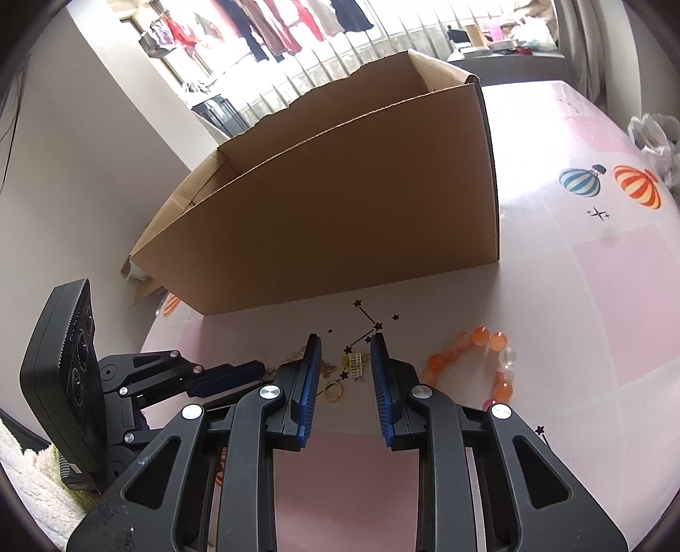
- depth reading for the point at (466, 264): 144 mm
- the point at (544, 224)-to-point at (257, 334) depth gap: 64 mm
- the point at (293, 294)–the point at (544, 224) distance: 184 mm
- the point at (412, 280) vs the point at (253, 350) farther: the point at (253, 350)
- deeper of the point at (293, 294) and the point at (287, 467): the point at (293, 294)
- spatial distance the point at (412, 280) to the point at (466, 264): 35 mm
- estimated 3D distance, the point at (257, 334) to the point at (287, 467): 109 mm
